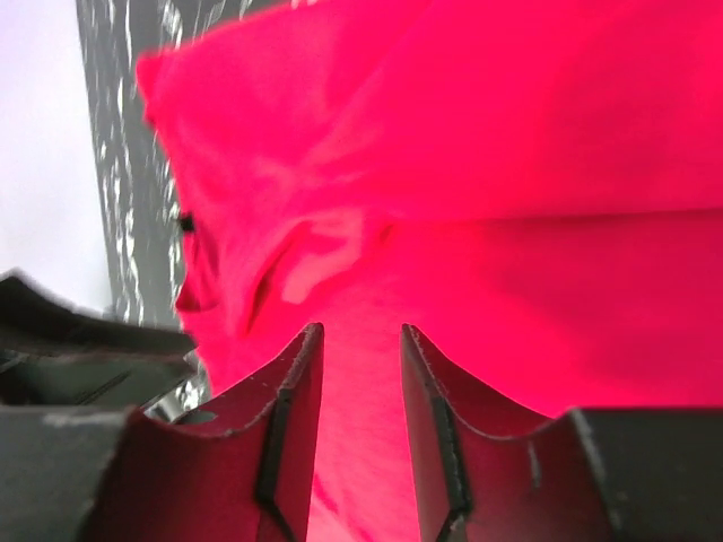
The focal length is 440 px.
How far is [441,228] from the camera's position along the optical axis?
171 mm

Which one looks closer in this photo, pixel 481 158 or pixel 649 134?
pixel 649 134

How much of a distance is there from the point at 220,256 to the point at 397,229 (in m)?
0.17

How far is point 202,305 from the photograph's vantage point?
13.92 inches

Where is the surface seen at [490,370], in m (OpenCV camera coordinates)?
(0.048, 0.037, 0.171)

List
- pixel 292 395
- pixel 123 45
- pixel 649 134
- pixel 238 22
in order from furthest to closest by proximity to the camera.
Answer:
pixel 123 45 > pixel 238 22 > pixel 649 134 > pixel 292 395

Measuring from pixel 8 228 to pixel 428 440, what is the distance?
63.8cm

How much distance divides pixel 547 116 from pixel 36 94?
573 millimetres

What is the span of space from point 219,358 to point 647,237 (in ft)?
1.02

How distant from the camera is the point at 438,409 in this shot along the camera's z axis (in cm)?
7.9

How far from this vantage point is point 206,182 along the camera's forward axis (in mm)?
299

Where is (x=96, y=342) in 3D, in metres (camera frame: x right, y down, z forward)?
(-0.170, 0.042, 0.276)

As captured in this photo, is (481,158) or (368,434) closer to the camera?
(481,158)

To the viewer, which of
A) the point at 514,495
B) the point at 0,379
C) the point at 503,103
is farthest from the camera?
the point at 0,379

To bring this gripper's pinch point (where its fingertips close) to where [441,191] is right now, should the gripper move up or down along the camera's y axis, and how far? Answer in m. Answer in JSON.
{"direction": "up", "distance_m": 0.050}

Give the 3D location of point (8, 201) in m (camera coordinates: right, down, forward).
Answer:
(-0.424, -0.088, 0.519)

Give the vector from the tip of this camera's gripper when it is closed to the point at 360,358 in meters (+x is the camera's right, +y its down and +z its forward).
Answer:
(-0.001, 0.023, 0.079)

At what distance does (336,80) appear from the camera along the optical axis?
0.19 m

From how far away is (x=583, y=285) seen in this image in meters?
0.14

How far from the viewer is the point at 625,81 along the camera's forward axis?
0.11 m

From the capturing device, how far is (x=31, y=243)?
0.55m

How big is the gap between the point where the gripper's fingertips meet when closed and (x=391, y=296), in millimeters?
54

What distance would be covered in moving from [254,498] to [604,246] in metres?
0.12

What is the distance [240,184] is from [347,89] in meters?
0.11

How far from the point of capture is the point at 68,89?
19.74 inches

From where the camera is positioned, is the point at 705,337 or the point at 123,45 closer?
the point at 705,337

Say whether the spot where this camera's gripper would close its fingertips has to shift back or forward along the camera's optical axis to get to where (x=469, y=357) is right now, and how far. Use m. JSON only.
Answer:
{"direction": "forward", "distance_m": 0.027}
